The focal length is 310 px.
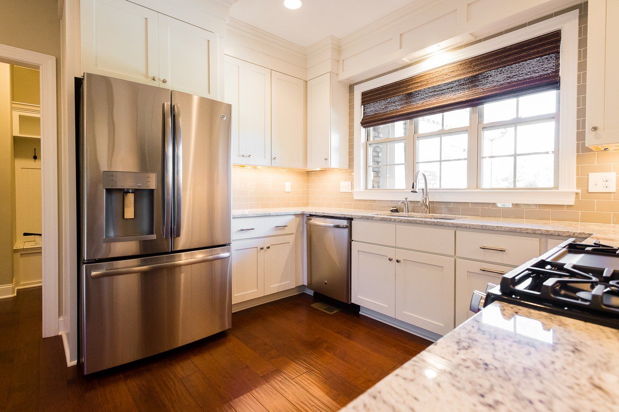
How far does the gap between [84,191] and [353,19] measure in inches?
106

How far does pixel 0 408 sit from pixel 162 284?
935mm

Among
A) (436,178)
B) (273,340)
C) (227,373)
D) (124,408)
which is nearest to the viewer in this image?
(124,408)

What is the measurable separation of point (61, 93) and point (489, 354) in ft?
10.3

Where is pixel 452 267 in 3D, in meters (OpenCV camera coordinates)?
(0.97, 0.42, 2.10)

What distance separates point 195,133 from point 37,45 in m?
1.50

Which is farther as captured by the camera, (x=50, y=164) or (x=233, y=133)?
(x=233, y=133)

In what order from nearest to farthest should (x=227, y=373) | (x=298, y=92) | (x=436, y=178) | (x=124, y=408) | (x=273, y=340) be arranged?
(x=124, y=408)
(x=227, y=373)
(x=273, y=340)
(x=436, y=178)
(x=298, y=92)

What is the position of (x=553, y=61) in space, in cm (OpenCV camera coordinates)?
(168, -99, 212)

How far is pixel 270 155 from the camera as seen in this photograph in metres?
3.37

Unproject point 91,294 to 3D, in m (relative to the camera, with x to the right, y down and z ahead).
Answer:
(-1.29, 0.52, 1.83)

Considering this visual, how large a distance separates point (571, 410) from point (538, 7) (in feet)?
8.71

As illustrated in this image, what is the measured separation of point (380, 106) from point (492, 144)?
119 centimetres

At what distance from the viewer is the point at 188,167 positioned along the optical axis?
2.15m

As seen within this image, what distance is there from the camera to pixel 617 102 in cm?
159

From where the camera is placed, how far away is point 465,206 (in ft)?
8.58

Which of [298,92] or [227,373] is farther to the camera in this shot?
[298,92]

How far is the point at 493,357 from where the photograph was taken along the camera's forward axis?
0.41m

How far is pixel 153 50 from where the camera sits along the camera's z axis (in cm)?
220

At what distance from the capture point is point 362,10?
279 cm

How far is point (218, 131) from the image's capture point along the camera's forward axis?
7.52ft

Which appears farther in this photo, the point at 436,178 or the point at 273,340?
the point at 436,178

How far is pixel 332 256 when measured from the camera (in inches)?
116
